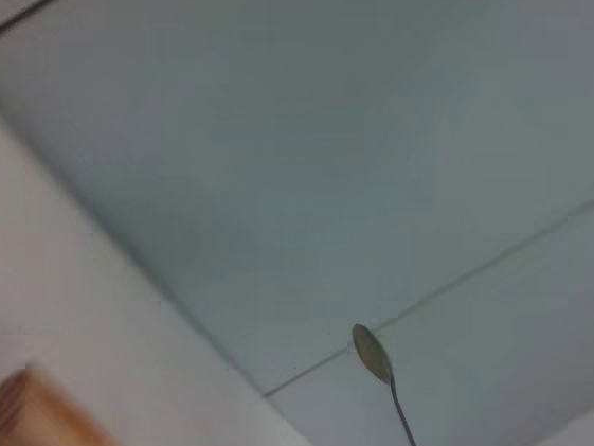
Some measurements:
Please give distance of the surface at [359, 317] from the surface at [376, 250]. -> Approximately 7.7 centimeters.
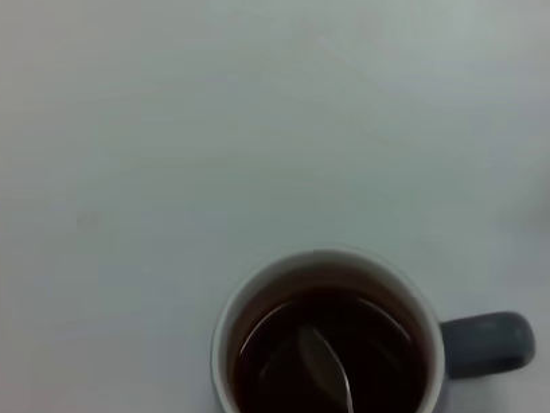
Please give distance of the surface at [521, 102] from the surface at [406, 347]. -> Approximately 14.3 centimeters.
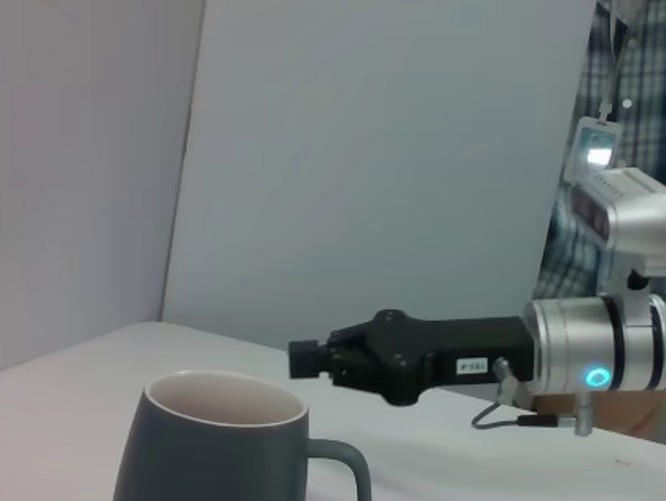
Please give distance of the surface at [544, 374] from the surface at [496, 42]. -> Approximately 45.7 centimeters.
